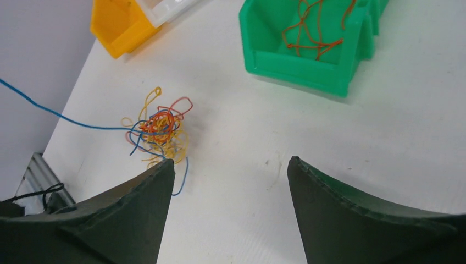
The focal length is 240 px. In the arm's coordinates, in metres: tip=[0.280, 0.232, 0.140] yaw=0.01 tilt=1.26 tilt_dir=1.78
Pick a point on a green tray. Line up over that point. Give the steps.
Green tray: at (267, 16)
Spot straight below the gripper: (297, 182)
Gap right in the picture ≈ 0.001 m
Gap up in the picture ≈ 0.179 m
Picture right, in the arm's axes = (cos(yaw), sin(yaw)) = (cos(0.01), sin(0.01)) = (1.000, 0.010)
Picture up, in the arm's axes = (-sin(yaw), cos(yaw)) = (-0.010, 1.000)
Move = gap right * picture right + gap up * picture up = 0.001 * (1.000, 0.010) + 0.179 * (-0.010, 1.000) = (-0.001, 0.179) m
New position = tip + move = (0.280, 0.232) + (-0.001, 0.179) = (0.279, 0.411) m
Length of the move = sqrt((-0.001)^2 + 0.179^2) = 0.179 m
Lined up before moving (within 0.02 m)? 0.179 >= 0.02, so no
